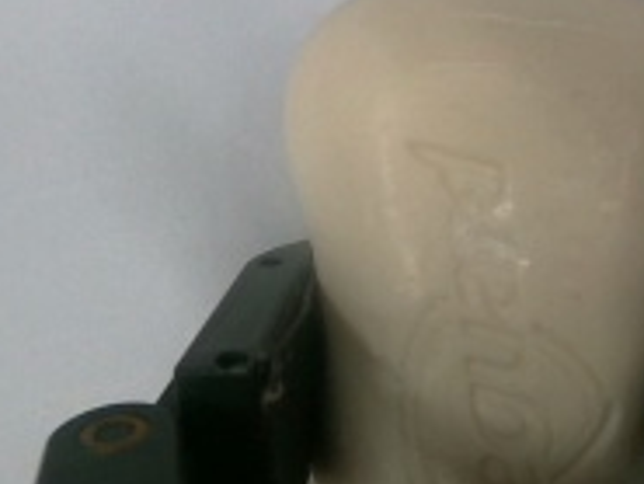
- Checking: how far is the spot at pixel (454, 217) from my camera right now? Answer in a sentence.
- The spot at pixel (454, 217) lies at roughly 2.7 in from the camera.
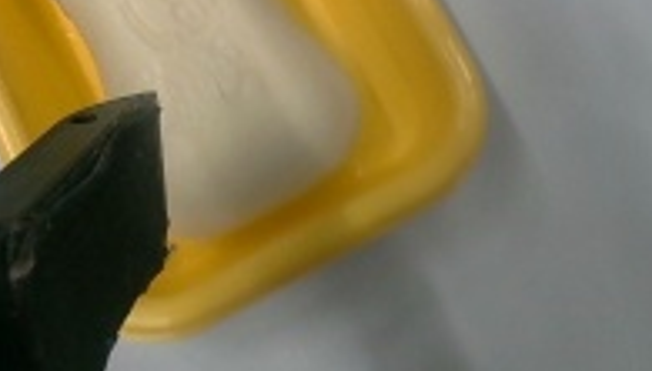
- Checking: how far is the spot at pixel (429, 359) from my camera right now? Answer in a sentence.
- The spot at pixel (429, 359) lies at roughly 7.1 in from the camera.
